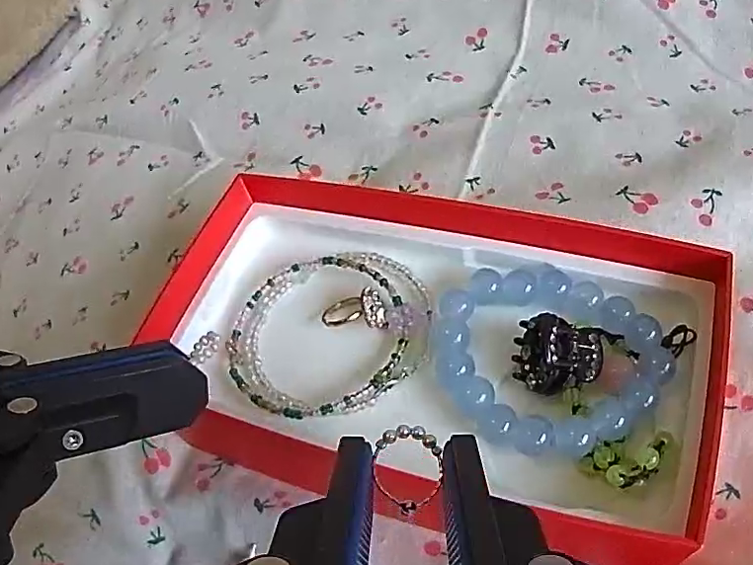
1. Is the black hair clip closer to the image's right edge than to its left edge?
yes
2. Seen through the front of a slide of this image, which side holds the black hair clip, left or right?
right
